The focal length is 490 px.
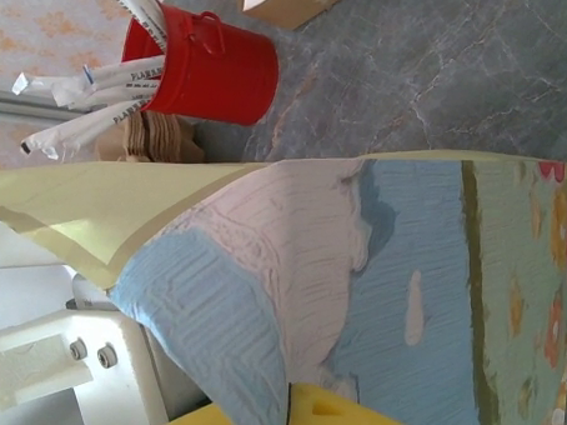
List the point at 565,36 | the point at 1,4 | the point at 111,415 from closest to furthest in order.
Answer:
the point at 111,415
the point at 565,36
the point at 1,4

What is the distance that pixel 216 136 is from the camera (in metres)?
0.547

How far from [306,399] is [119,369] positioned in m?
0.066

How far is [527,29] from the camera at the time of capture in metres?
0.288

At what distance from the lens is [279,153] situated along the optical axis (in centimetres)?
46.3

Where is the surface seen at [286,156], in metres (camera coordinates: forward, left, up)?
(0.455, -0.003, 0.051)

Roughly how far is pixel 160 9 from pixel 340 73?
15.4 cm

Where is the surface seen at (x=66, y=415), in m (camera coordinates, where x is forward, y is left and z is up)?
(0.193, 0.087, -0.081)

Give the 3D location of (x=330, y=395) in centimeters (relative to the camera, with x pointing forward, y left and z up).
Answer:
(8.3, -0.8, -3.1)

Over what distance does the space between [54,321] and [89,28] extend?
26.99 inches

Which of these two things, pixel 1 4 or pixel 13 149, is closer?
pixel 1 4

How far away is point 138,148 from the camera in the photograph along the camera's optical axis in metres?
0.489

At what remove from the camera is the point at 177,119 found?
1.745 ft

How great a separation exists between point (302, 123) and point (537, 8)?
8.12 inches

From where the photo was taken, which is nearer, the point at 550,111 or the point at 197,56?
the point at 550,111

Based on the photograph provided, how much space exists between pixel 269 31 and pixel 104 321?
407 millimetres

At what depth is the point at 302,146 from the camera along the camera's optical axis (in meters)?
0.438

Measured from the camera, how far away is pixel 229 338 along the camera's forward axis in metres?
0.072

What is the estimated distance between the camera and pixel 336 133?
0.406 meters

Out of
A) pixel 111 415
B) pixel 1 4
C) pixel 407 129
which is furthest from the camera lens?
pixel 1 4

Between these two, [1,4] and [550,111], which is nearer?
[550,111]

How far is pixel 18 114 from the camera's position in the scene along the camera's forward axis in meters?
0.841

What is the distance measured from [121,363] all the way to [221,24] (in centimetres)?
36.6
